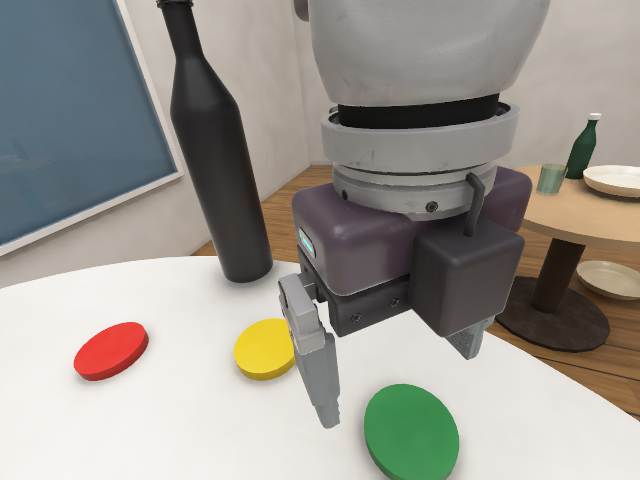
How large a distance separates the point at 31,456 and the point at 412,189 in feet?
1.211

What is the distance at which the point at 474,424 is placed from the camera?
0.755 feet

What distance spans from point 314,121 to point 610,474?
340.4 centimetres

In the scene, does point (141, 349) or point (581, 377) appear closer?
point (141, 349)

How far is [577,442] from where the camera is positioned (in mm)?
213

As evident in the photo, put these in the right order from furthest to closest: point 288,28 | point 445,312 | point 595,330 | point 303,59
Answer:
point 303,59 > point 288,28 > point 595,330 > point 445,312

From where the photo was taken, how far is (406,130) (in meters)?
0.082

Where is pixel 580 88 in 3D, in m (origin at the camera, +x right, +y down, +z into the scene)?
(2.051, -1.193, 2.268)

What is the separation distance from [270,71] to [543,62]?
87.41 inches

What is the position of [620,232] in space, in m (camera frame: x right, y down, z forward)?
(0.794, -0.020, 0.761)

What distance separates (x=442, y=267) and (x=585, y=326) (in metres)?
1.501

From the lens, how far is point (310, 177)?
3.126 metres

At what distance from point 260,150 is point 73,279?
225.4 cm

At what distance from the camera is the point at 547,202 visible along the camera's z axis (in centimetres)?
93.1

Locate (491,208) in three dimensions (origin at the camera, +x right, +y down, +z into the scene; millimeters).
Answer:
(68, -12, 114)

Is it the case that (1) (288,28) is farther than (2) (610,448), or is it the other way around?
(1) (288,28)

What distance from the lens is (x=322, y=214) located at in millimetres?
105

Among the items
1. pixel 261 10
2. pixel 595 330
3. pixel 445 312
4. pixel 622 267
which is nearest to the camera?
pixel 445 312

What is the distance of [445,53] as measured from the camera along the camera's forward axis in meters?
0.074

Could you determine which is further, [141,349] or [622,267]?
[622,267]

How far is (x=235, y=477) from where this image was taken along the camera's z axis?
0.707 ft

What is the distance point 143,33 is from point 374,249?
201.0cm

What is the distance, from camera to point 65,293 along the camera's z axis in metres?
0.439
